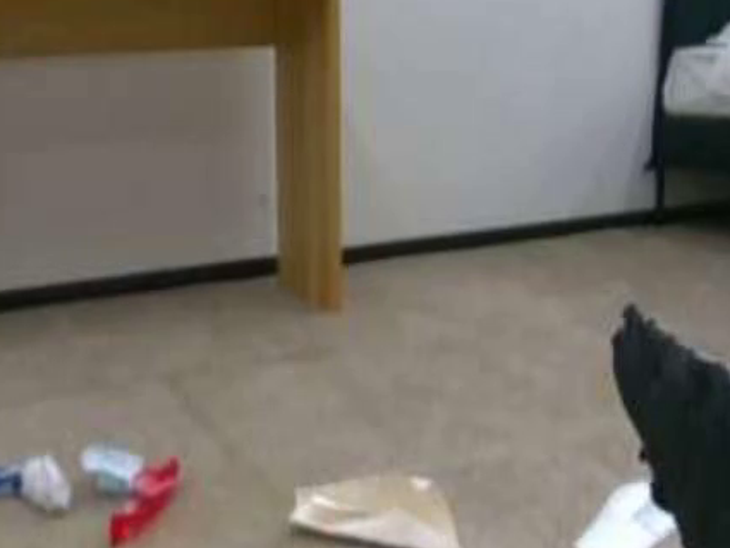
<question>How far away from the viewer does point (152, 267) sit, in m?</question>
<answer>2.56</answer>
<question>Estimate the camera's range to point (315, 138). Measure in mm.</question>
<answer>2367</answer>
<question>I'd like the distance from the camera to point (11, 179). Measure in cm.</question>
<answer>233</answer>
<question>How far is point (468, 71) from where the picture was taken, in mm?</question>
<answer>2998</answer>
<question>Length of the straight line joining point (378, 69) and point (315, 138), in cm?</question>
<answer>55</answer>
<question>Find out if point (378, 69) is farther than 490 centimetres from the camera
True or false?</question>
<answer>false</answer>
